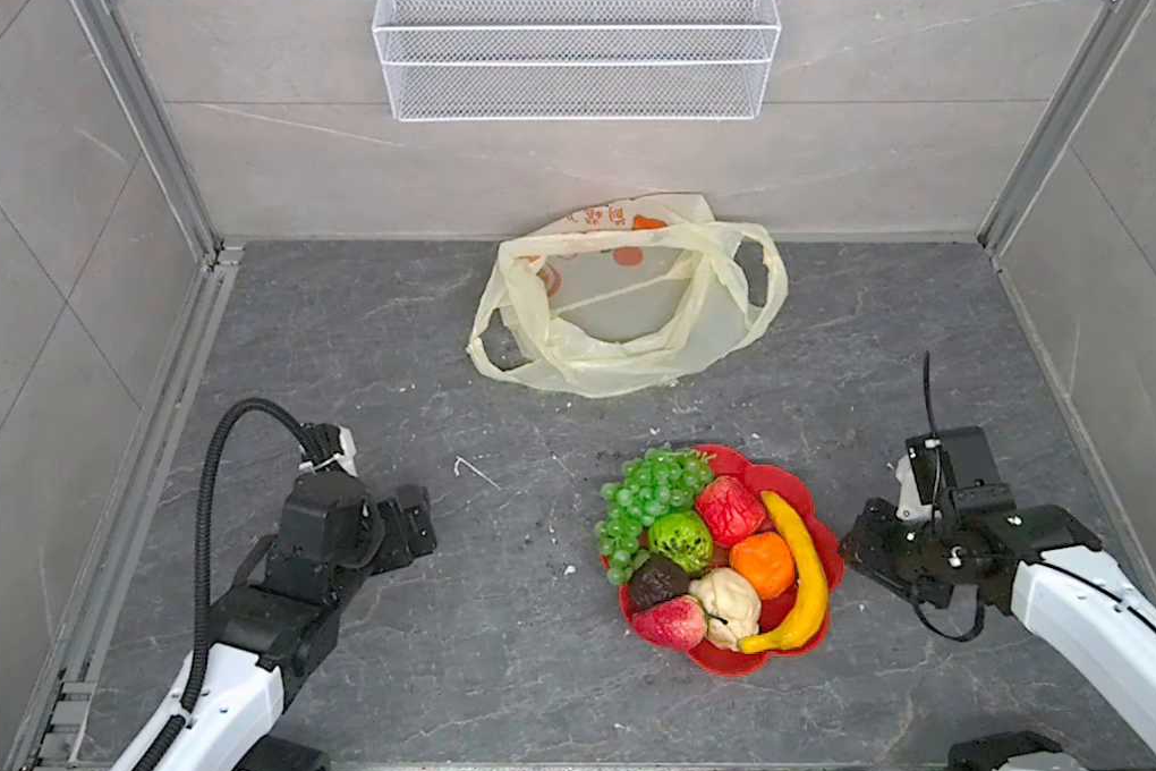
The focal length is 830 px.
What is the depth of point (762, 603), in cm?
84.3
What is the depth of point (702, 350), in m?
1.07
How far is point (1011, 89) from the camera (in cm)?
107.2
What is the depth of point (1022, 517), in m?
0.62
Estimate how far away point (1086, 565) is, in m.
0.57
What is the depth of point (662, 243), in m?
1.10
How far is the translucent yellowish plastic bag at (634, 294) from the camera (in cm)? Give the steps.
Physical size ≈ 37.7 cm
Edges: (487, 294), (782, 294)
Apparent size = 782 − 487 = 295 px
Distance = focal length × physical size / apparent size = 830 × 37.7 / 295 = 106.1 cm
